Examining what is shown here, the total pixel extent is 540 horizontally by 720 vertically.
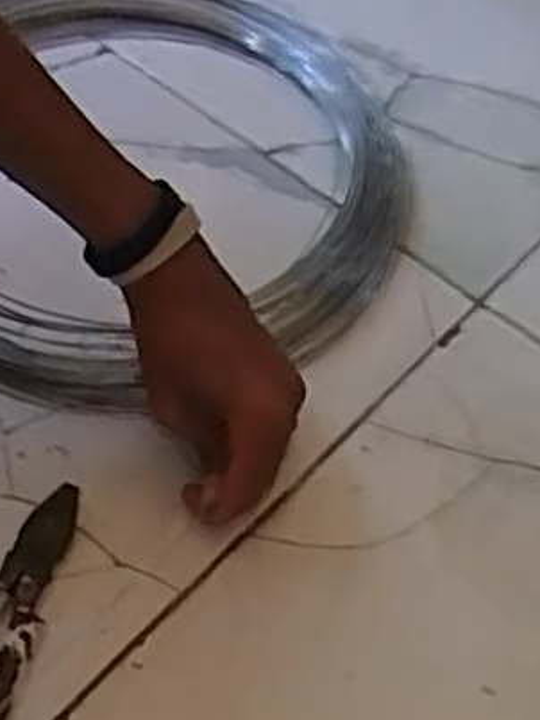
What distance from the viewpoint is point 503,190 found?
71.3cm

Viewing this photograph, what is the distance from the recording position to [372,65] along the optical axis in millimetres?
761

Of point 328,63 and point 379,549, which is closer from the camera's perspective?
point 379,549

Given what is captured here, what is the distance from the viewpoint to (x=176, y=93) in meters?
0.73

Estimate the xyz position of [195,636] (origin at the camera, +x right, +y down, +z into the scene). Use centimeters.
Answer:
(-3.6, 13.6, 52.4)

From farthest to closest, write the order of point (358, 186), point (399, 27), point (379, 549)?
point (399, 27) → point (358, 186) → point (379, 549)

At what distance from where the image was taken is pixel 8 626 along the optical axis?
0.50 metres

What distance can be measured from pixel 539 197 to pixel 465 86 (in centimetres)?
10.1

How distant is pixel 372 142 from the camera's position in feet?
2.32

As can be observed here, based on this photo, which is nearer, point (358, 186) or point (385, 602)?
point (385, 602)

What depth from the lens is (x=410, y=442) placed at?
59.2cm

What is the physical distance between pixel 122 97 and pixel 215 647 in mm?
378

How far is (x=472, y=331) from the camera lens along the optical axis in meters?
0.65

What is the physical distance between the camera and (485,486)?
0.58 meters

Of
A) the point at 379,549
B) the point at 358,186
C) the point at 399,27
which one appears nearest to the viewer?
the point at 379,549

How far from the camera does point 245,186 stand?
0.69 meters

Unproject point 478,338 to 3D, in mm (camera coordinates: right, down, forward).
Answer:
(120, -12, 645)

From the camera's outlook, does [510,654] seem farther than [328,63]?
No

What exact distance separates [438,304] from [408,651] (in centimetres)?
21.3

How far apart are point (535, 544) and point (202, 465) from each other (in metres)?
0.17

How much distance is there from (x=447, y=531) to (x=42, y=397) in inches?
8.89

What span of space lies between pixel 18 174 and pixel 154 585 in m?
0.21

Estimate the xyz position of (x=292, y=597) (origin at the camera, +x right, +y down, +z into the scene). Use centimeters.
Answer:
(1.1, 11.9, 53.9)
